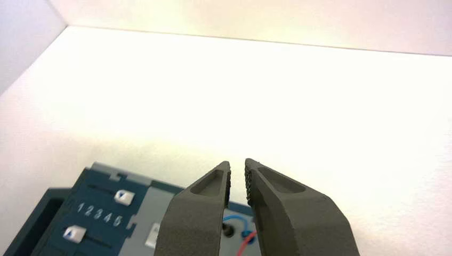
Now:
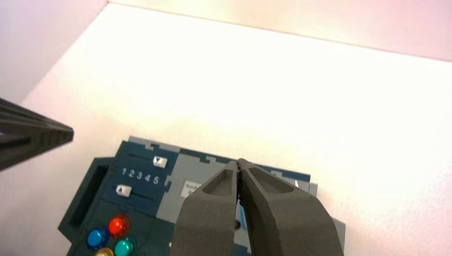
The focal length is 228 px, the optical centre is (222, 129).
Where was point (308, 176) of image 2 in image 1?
hidden
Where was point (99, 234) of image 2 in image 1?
out of view
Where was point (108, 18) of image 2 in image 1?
[67, 41]
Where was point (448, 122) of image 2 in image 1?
[428, 115]
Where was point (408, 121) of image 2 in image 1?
[388, 118]
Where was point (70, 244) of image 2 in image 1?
out of view
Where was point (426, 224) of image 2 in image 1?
[427, 232]
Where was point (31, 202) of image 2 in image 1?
out of view
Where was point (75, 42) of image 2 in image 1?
[30, 68]
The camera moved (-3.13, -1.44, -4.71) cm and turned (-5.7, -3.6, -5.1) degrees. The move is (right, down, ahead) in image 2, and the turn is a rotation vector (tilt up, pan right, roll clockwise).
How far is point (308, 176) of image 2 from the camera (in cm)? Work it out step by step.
In image 1: hidden, so can't triangulate
Depth ≈ 30.7 cm
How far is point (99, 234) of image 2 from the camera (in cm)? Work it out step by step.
In image 1: out of view, so can't triangulate
Depth ≈ 31.9 cm
